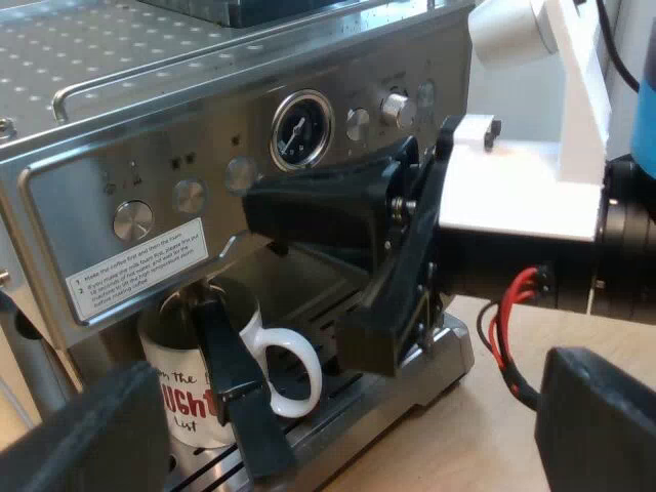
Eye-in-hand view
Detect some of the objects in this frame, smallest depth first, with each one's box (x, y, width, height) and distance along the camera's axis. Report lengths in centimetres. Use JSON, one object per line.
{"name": "silver espresso machine", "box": [0, 0, 474, 492], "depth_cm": 26.4}
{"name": "black portafilter", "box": [191, 290, 105, 201], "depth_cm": 29.5}
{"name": "white mug", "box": [138, 279, 184, 170], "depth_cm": 39.9}

